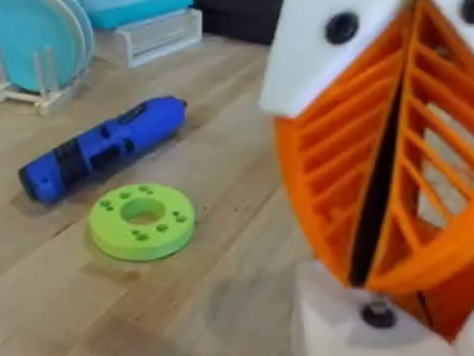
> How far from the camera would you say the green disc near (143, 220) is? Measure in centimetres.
about 41.3 centimetres
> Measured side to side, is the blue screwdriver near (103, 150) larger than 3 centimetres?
yes
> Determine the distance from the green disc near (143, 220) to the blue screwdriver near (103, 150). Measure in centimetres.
about 9.2 centimetres
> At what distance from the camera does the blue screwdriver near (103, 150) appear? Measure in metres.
about 0.449 metres
